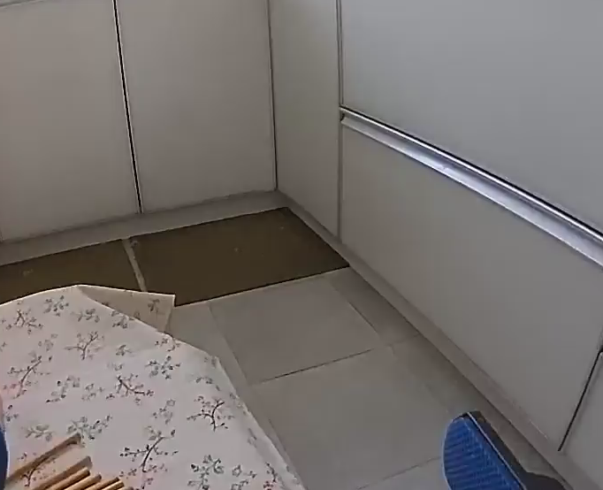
- Quick one: depth of point (x=128, y=85)? Use a full sentence.
- The depth of point (x=128, y=85) is 1.31 meters.
- Tell me how far it is between point (x=394, y=414) and point (x=335, y=297). Use a full sentence.
- The distance of point (x=394, y=414) from point (x=335, y=297) is about 0.38 meters.
- Report the depth value at point (x=321, y=281). Use a full sentence.
- From the lens, point (x=321, y=281) is about 1.31 meters away.
- Give the depth of point (x=335, y=297) relative to the camera. Use a full sentence.
- In this image, the depth of point (x=335, y=297) is roughly 1.25 meters.
- Give the depth of point (x=394, y=414) relative to the camera. Use a full sentence.
- The camera is separated from point (x=394, y=414) by 0.92 meters.
